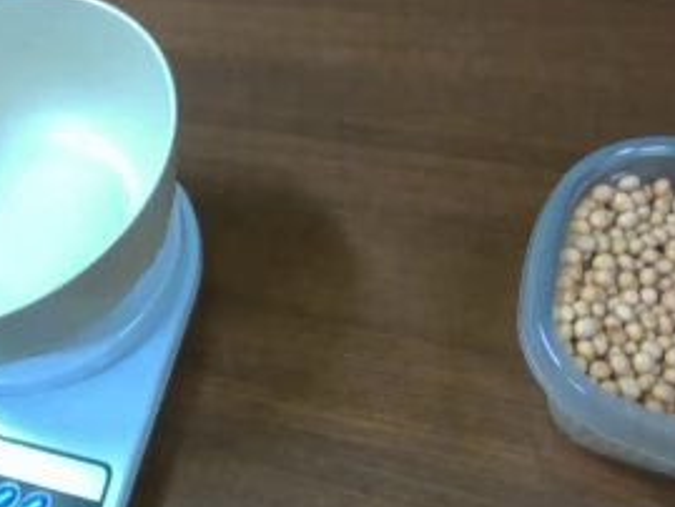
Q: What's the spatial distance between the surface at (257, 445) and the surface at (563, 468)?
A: Somewhere around 11.8 cm.
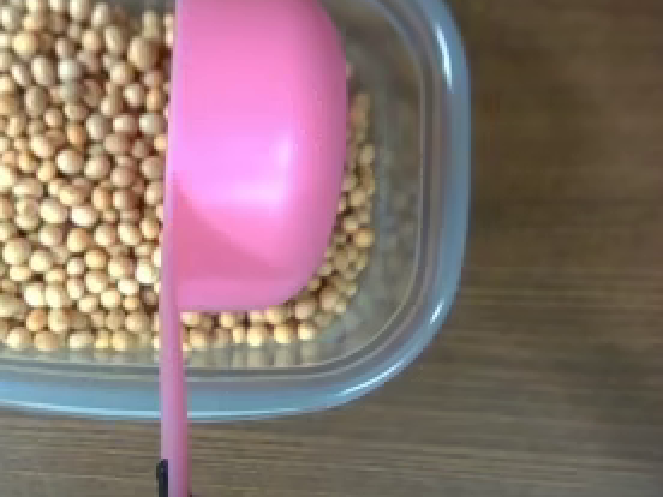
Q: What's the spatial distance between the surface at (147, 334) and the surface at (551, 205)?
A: Somewhere around 14.0 cm.
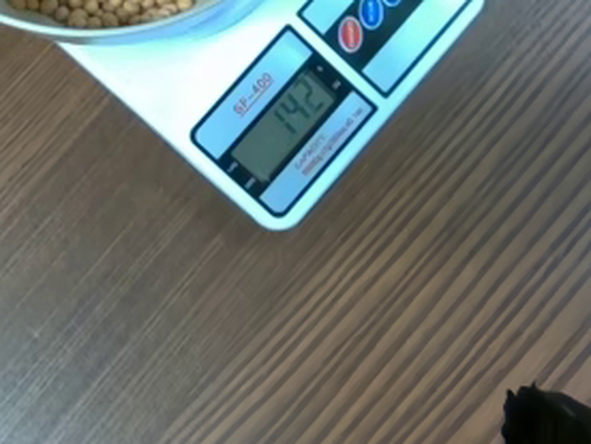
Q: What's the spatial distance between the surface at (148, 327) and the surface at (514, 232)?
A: Somewhere around 17.4 cm.
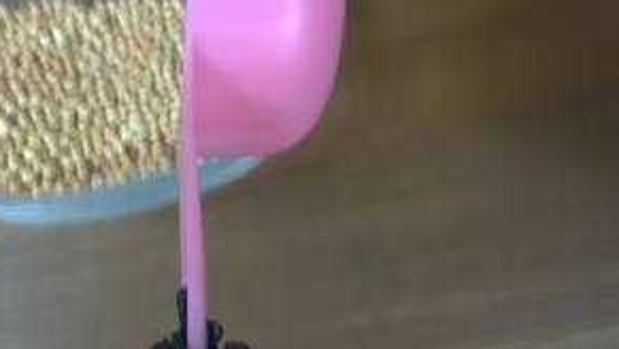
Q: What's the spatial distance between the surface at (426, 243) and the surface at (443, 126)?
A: Somewhere around 6.2 cm.
